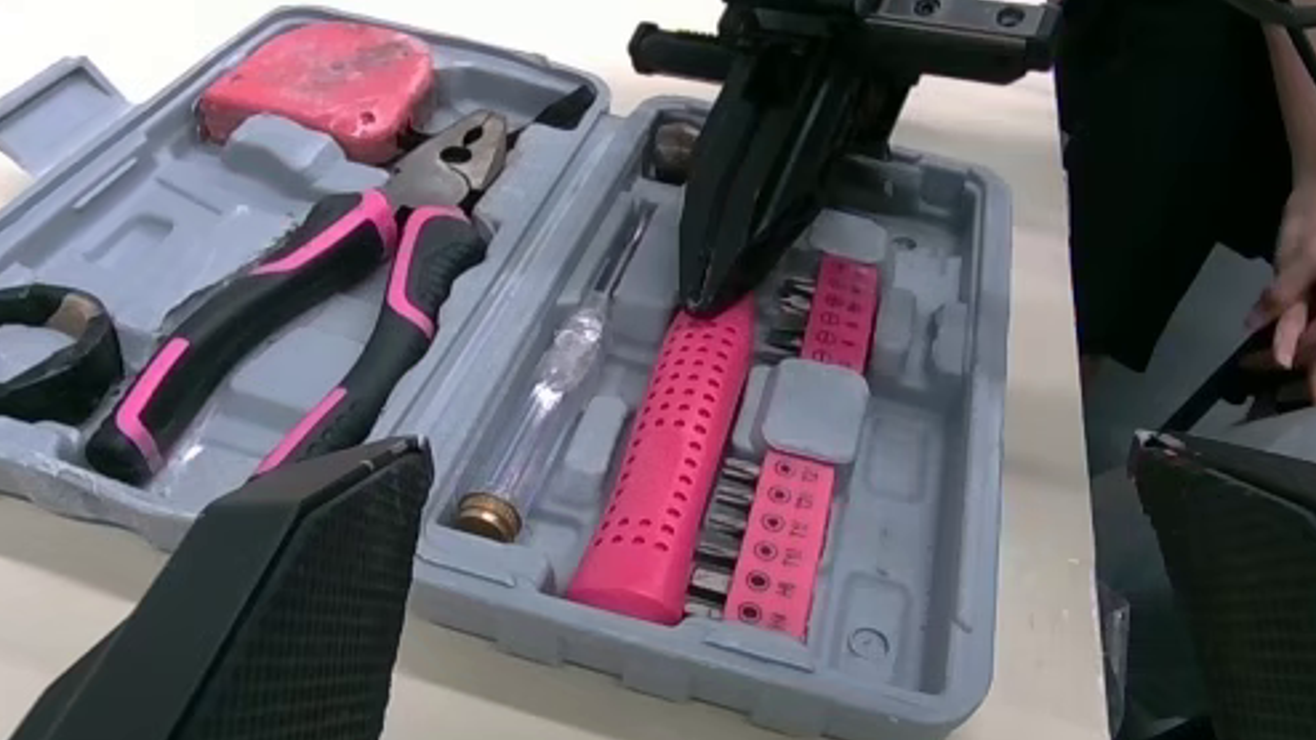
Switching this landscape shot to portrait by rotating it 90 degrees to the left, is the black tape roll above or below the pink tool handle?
Below
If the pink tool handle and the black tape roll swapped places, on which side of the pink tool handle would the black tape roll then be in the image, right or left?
Right
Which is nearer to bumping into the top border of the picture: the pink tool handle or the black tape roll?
The black tape roll
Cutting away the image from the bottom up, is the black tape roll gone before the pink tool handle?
No
